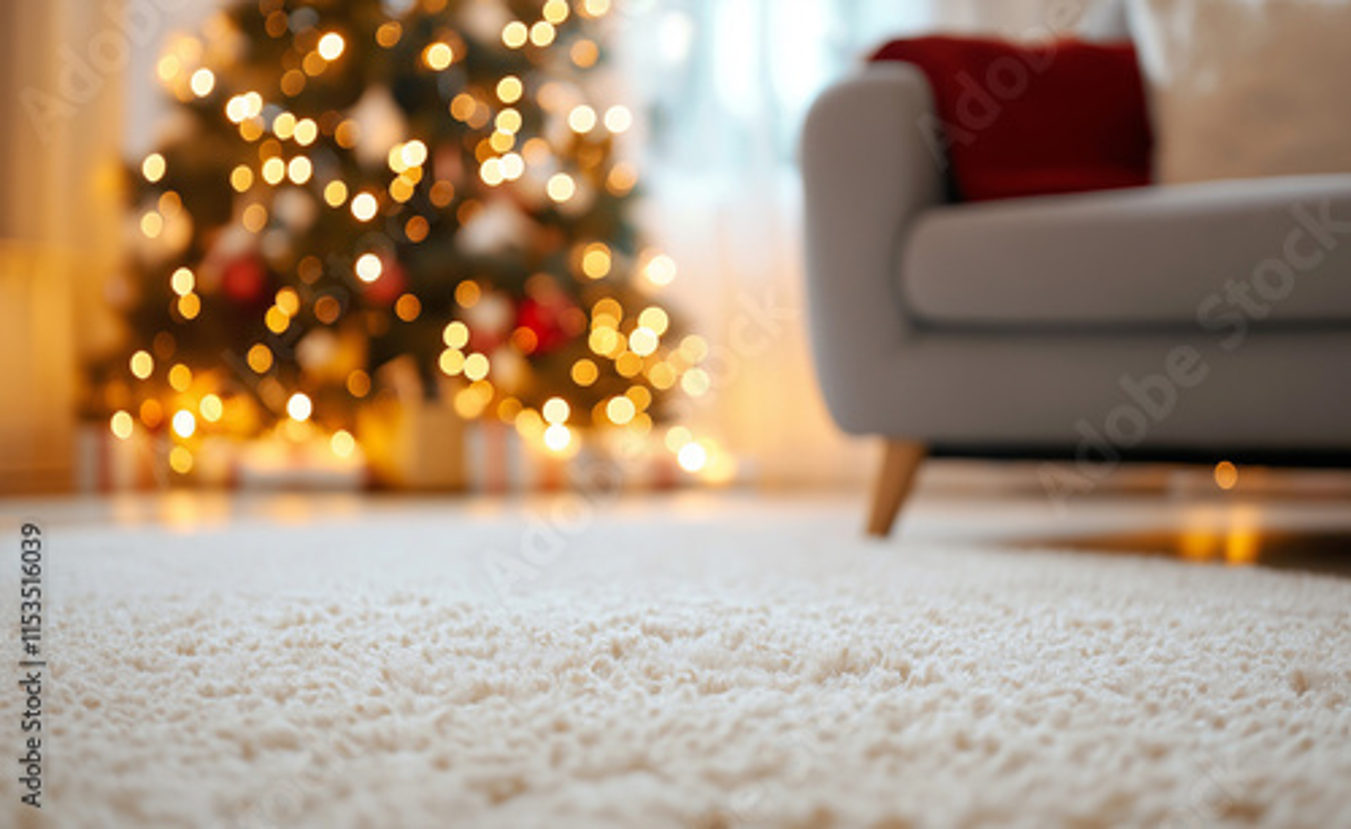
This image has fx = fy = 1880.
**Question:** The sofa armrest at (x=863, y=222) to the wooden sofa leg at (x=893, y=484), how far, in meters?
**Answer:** 0.33 metres

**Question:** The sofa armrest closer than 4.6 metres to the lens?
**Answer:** yes

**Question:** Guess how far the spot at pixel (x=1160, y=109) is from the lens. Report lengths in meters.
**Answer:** 2.64 metres

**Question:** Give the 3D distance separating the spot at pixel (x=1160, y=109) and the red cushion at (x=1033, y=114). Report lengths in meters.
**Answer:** 0.24 metres

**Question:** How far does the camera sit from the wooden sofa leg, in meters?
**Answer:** 2.37 metres

